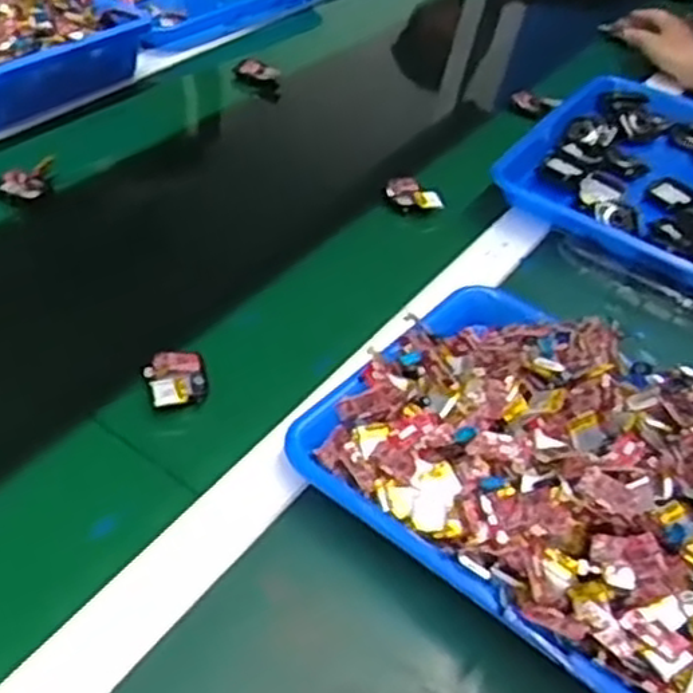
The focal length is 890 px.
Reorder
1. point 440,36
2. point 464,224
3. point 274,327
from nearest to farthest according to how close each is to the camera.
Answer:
point 274,327
point 464,224
point 440,36

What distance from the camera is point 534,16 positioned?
6.884ft

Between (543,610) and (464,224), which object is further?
(464,224)

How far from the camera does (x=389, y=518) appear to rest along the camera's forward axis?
504 mm

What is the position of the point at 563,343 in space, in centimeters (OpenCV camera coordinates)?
(14.1, -0.3, 60.7)

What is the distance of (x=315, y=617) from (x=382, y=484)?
0.08 m

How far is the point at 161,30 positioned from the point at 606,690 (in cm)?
81.9

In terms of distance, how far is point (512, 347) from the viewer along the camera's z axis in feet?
1.92

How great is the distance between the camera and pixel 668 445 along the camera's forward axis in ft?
1.80

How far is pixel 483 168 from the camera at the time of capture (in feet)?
2.67

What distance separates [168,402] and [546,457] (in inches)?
9.07

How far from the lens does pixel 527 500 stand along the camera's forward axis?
0.51 metres

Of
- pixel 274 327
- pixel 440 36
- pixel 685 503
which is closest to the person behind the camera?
pixel 685 503

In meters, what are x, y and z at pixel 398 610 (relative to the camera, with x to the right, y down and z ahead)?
(0.027, 0.141, 0.488)

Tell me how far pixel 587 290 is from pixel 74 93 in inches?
20.11

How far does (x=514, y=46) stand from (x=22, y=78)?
65.87 inches

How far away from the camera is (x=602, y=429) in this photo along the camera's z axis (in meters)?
0.57

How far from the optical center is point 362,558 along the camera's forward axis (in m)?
0.50

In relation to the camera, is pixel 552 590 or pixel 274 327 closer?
pixel 552 590

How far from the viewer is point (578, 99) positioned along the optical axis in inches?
38.14

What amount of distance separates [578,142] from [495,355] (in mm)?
390

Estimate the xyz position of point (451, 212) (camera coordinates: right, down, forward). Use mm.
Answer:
(90, -119, 793)

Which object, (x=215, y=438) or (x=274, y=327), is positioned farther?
(x=274, y=327)
